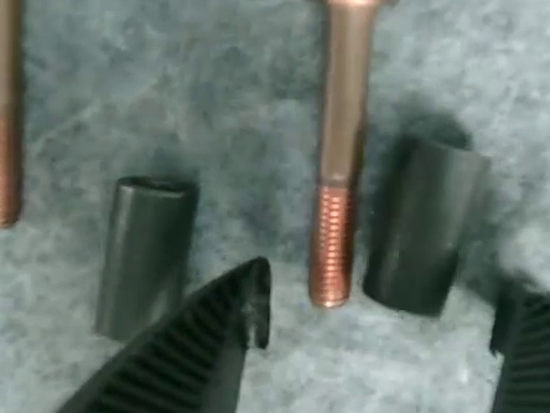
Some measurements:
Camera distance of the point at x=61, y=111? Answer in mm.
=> 133
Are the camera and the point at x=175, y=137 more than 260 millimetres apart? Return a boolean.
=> False
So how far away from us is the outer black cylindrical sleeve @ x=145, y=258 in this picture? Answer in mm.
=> 121
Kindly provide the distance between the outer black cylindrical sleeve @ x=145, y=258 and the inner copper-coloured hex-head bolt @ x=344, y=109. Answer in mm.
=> 52
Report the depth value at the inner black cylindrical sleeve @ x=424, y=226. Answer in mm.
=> 108
